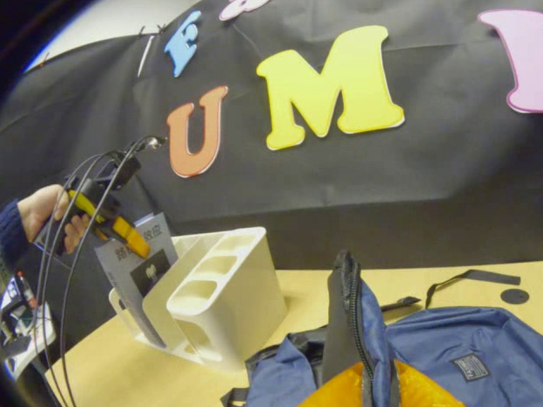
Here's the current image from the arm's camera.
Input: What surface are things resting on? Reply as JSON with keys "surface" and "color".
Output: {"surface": "table", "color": "light wood"}
Input: i need the depth for the blue schoolbag located at (x=511, y=377)
Give it in centimeters. No need to be exact.
Output: 17 centimetres
Input: Judging from the image, how far is the blue schoolbag located at (x=511, y=377) from the point located at (x=233, y=290)? Give it in centimeters. No need to be exact.
Output: 40 centimetres
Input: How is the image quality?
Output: The scene is brightly lit but slightly soft and grainy, with dark corners at the left.
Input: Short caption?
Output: Handheld gripper placing a book in an organizer
